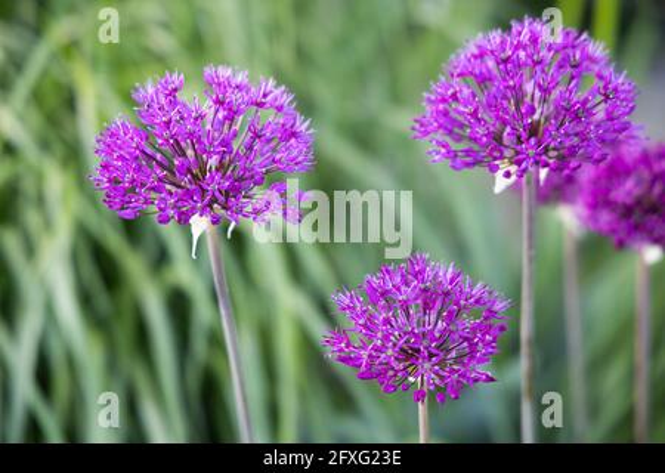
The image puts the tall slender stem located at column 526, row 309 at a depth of 534 millimeters.
